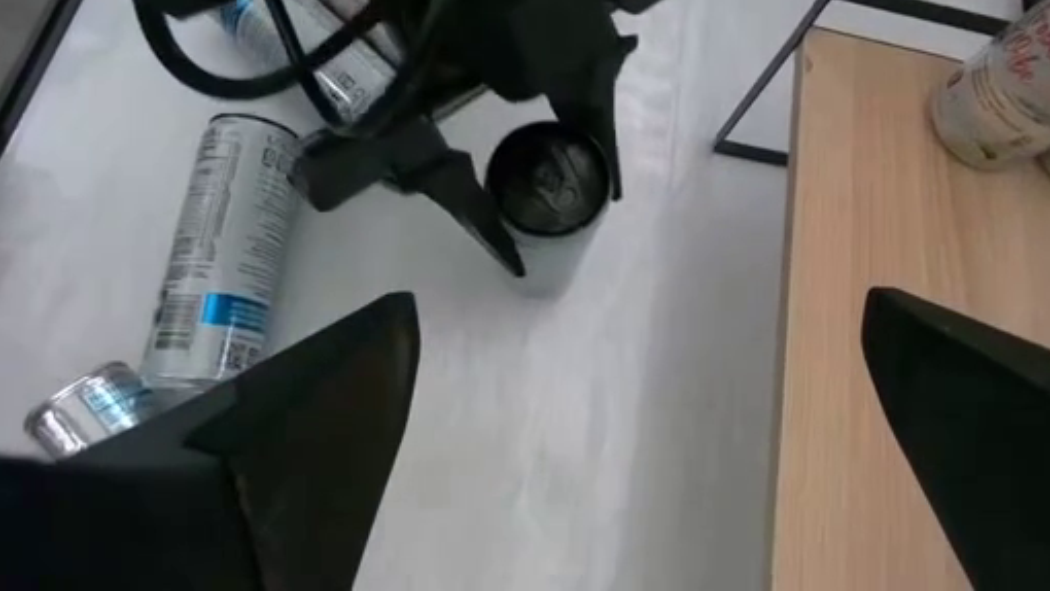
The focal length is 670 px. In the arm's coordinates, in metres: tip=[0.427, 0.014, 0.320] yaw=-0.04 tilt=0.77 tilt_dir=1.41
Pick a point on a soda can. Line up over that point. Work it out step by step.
Soda can: pixel (241, 200)
Spot straight below the gripper: (537, 459)
Offset right in the image ≈ -0.173 m
Offset up in the image ≈ 0.129 m
Image right, in the arm's axes = (cos(yaw), sin(yaw)) = (cos(-0.04), sin(-0.04)) = (0.999, -0.040)
Image up, in the arm's axes = (-sin(yaw), cos(yaw)) = (0.040, 0.999)
Move = offset right · image right + offset up · image up = -0.173 · (0.999, -0.040) + 0.129 · (0.040, 0.999) = (-0.168, 0.136) m
New position = tip + move = (0.427, 0.014) + (-0.168, 0.136) = (0.259, 0.150) m
Length of the move = √((-0.168)² + 0.136²) = 0.216 m
Lined up already (within 0.02 m)? 0.216 ≥ 0.02, so no
